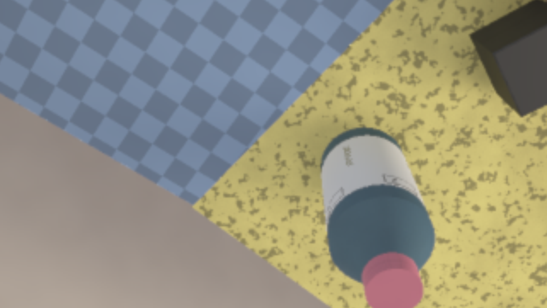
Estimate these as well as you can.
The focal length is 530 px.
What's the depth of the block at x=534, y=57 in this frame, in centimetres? 31 centimetres
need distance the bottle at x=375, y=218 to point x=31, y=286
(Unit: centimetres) 41 centimetres
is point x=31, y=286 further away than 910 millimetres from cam No
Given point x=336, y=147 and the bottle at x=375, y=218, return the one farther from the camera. Point x=336, y=147
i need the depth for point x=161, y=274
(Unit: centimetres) 67 centimetres
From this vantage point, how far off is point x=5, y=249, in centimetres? 57 centimetres
